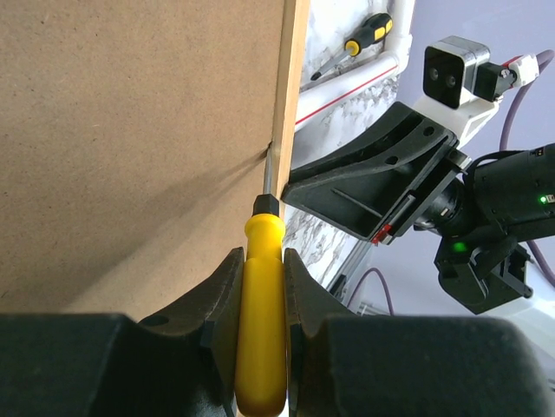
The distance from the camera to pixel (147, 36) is 11.4 cm.
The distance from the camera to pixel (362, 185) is 25.0 cm.
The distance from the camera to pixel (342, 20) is 32.5 cm.
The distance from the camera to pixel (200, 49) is 13.6 cm.
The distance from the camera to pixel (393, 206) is 25.5 cm.
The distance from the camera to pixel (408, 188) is 25.0 cm.
